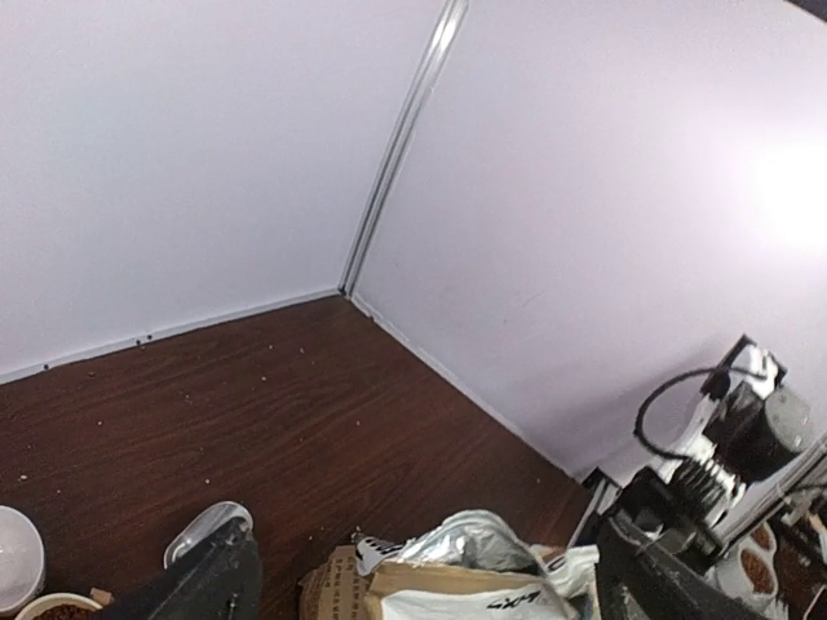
The silver metal scoop located at x=220, y=513, left or right of the fingertips, and how much? I need it in metres. Reply in plain English.

Lining my fingers up with the silver metal scoop located at x=220, y=513 takes a sideways move of 0.225 meters left.

